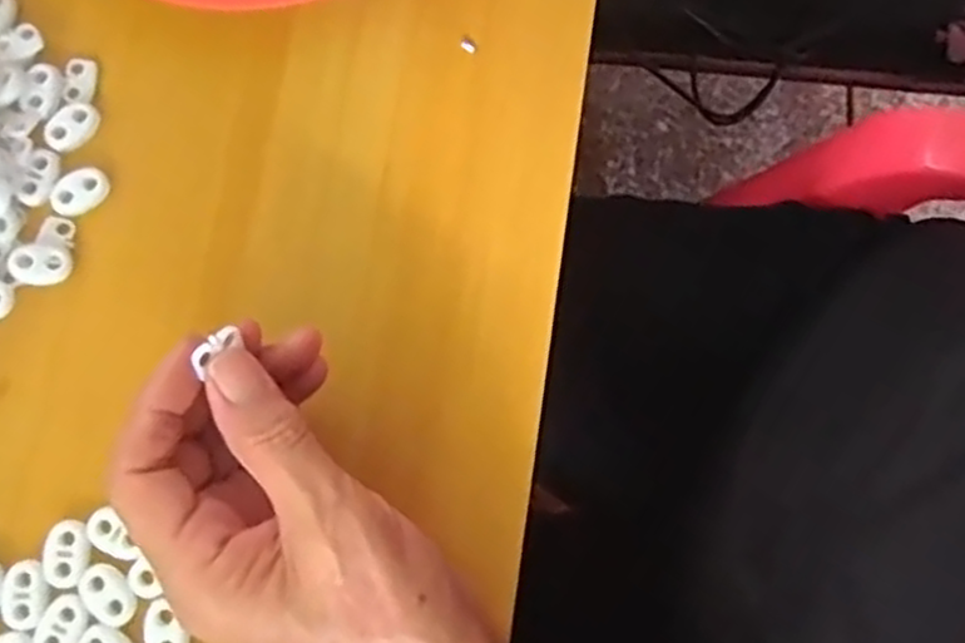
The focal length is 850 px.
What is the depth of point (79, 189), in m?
0.325
